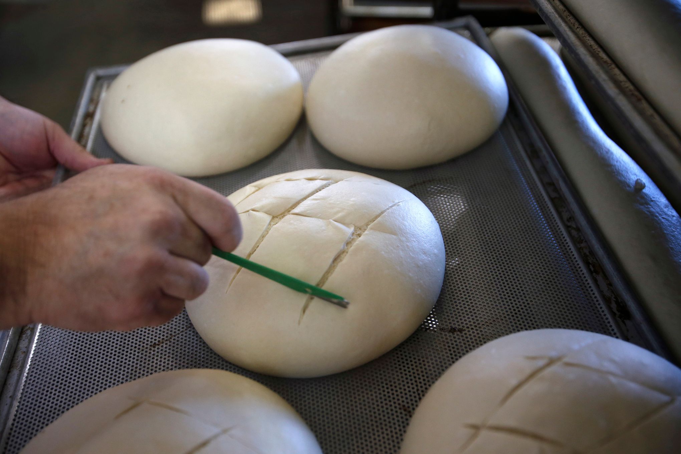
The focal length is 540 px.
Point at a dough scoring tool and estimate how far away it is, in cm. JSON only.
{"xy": [283, 279], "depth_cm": 40.8}
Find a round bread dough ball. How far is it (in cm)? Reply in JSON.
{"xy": [329, 257], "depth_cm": 42.8}
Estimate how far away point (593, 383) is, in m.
0.34
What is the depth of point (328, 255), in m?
0.43
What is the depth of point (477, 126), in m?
0.56
